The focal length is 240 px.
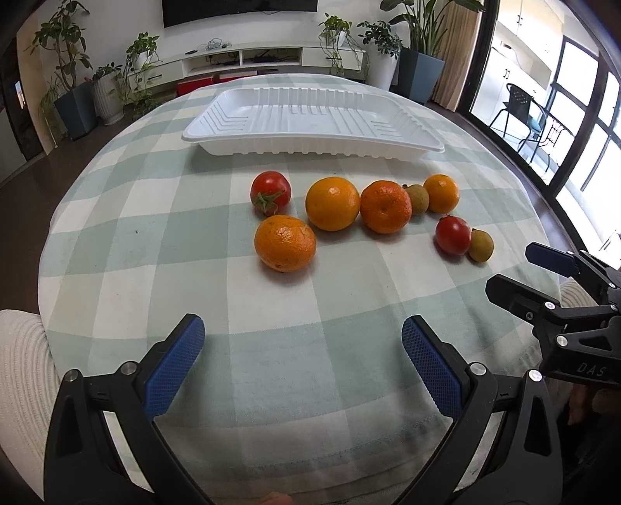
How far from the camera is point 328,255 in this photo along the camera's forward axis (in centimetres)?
17.1

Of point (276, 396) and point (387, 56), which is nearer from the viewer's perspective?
point (276, 396)

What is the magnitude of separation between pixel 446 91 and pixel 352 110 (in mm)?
2554

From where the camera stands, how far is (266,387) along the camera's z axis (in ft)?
0.378

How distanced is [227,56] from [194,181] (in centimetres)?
229.9

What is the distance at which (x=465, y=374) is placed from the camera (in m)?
0.060

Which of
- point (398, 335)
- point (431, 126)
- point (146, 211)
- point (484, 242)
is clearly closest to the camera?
point (398, 335)

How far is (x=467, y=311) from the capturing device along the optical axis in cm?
14.6

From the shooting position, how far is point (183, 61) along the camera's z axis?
138.5 cm

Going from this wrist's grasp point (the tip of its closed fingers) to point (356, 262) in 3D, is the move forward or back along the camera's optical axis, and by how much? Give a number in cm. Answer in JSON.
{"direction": "forward", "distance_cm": 3.8}

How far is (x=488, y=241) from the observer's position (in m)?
0.161

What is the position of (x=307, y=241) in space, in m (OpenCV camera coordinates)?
(0.003, -0.005, 0.147)

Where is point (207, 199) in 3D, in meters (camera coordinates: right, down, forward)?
(-0.086, -0.046, 0.202)

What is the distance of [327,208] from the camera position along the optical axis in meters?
0.166

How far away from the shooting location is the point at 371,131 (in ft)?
0.967

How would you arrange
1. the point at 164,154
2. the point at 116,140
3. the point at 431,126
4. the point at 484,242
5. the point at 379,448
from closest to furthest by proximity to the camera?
the point at 379,448, the point at 484,242, the point at 164,154, the point at 116,140, the point at 431,126

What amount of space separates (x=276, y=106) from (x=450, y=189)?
29.6cm

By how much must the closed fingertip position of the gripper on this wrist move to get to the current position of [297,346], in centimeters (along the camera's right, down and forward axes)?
(-0.3, 2.1, 0.1)

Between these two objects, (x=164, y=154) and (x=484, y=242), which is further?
(x=164, y=154)

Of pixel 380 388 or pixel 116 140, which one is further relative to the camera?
pixel 116 140

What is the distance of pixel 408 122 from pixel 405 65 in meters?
2.248

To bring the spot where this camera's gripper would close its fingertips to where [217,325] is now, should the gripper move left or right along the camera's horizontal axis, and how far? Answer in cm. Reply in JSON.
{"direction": "left", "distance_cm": 5.2}

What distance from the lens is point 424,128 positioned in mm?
252

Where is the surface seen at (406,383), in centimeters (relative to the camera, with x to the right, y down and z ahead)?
(6.2, 7.9, 11.7)

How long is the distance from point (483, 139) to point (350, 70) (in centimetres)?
147.9

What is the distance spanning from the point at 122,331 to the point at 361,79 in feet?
8.208

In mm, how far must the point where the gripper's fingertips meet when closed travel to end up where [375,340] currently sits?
49
